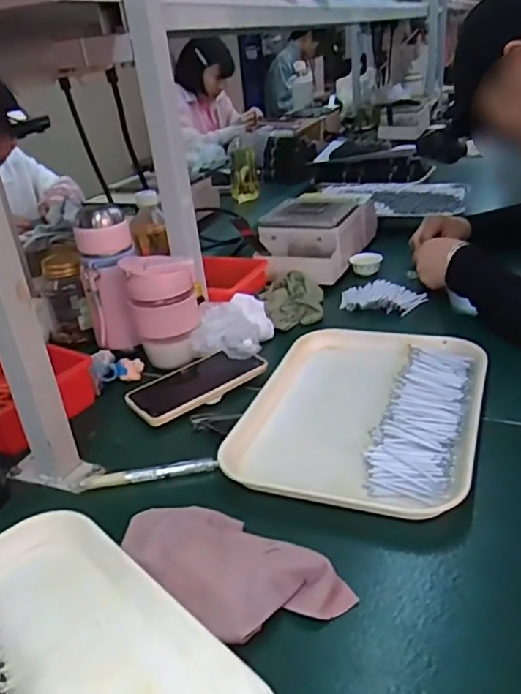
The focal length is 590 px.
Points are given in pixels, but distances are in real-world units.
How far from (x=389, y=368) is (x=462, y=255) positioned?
26.4 centimetres

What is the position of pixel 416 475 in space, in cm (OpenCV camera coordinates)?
(13.9, 11.4, 52.0)

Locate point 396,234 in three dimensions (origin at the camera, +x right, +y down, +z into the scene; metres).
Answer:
(0.264, -0.218, 1.139)

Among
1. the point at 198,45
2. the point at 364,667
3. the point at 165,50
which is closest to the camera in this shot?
the point at 364,667

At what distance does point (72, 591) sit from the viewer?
0.45 metres

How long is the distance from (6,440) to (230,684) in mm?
391

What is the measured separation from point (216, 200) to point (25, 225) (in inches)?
17.94

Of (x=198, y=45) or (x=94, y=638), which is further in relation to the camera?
(x=198, y=45)

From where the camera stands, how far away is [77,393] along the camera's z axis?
0.69m

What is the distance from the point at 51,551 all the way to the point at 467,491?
0.35 m

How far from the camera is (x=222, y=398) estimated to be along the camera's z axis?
0.68m

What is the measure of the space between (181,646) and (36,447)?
257 mm

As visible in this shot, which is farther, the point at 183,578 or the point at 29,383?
the point at 29,383

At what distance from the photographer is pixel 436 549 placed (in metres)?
0.46

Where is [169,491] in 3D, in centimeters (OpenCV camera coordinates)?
(-8.6, 13.6, 55.3)

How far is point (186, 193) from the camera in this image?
754 millimetres

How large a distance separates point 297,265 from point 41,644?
0.67 meters

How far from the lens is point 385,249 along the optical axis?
1133mm

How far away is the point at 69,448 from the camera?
584 millimetres

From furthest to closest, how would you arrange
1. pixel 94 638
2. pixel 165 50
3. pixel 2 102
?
pixel 2 102 > pixel 165 50 > pixel 94 638

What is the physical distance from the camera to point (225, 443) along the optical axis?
0.57m

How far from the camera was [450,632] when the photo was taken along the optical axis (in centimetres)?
38.6
